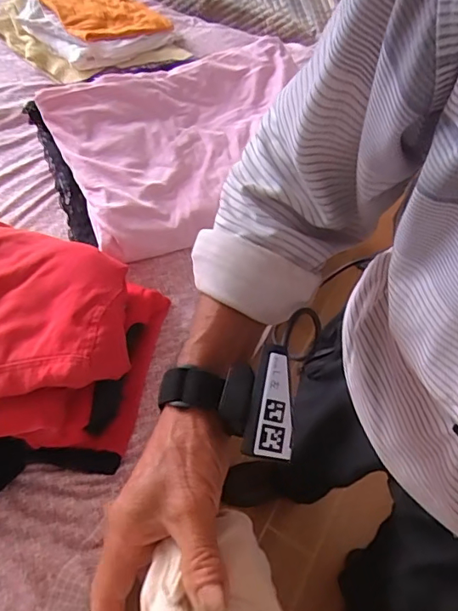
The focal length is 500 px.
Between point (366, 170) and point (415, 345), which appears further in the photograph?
point (415, 345)

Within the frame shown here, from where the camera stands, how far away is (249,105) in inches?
37.25

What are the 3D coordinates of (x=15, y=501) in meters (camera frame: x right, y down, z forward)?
(-0.279, 0.255, 0.664)

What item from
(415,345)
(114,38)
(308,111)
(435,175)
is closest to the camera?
(435,175)

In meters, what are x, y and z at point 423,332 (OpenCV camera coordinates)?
(0.125, 0.017, 0.324)

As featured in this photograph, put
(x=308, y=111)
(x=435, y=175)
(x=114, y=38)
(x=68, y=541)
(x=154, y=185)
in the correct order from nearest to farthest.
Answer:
(x=435, y=175) < (x=308, y=111) < (x=68, y=541) < (x=154, y=185) < (x=114, y=38)

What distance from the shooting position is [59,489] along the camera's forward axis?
0.683m

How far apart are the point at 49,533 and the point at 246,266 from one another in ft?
1.631

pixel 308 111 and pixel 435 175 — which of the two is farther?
pixel 308 111

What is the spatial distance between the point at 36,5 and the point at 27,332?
0.730 metres

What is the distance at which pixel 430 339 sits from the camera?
0.320 meters

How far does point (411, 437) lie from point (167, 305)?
474 mm

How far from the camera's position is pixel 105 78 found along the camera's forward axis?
0.852 metres

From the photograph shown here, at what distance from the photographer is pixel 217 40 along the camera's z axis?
1109 millimetres

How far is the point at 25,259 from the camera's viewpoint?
644 millimetres

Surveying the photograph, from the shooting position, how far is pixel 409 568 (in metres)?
0.610

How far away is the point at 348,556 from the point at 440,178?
1141 mm

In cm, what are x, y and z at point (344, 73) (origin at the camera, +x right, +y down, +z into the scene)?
(6.4, -12.9, 27.4)

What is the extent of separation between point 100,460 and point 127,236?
1.076ft

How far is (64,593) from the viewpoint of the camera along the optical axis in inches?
25.77

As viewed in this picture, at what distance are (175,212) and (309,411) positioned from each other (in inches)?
15.80

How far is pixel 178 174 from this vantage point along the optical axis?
0.847m

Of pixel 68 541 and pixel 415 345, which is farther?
pixel 68 541
